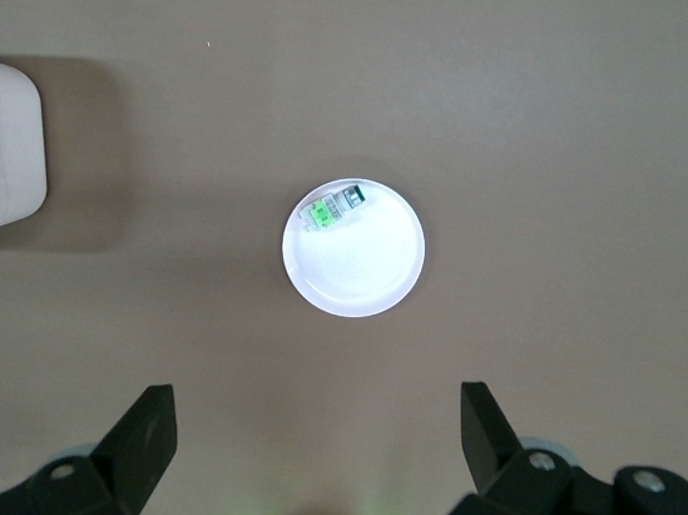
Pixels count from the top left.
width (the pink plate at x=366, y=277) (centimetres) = 18.4
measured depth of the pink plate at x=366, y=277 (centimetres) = 65.2
